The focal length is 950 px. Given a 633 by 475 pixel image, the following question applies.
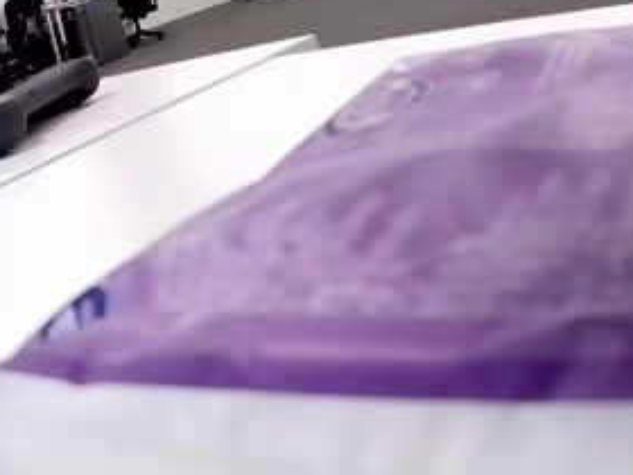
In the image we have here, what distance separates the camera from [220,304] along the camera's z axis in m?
0.081

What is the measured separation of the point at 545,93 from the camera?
11.0 centimetres

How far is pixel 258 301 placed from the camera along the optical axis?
7.9 cm

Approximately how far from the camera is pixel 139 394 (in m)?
0.075

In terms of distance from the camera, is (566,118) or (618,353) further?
(566,118)

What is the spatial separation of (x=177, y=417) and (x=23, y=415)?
18 mm

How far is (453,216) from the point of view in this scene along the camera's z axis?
0.082 metres

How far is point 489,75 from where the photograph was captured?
0.130 meters

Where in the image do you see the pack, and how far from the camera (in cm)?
(561, 225), 7.5 cm

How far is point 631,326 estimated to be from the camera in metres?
0.060

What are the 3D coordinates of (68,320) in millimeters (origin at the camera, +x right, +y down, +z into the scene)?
(-25, 9, 93)

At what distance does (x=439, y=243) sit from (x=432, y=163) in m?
0.019

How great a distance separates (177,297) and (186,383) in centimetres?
1.4

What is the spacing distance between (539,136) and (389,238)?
25 millimetres

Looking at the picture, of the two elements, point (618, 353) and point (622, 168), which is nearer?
point (618, 353)

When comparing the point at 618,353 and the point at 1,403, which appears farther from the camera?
the point at 1,403

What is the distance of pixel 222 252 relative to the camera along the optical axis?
9.0 cm

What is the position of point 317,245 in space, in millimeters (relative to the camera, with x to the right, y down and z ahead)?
(0, 1, 84)
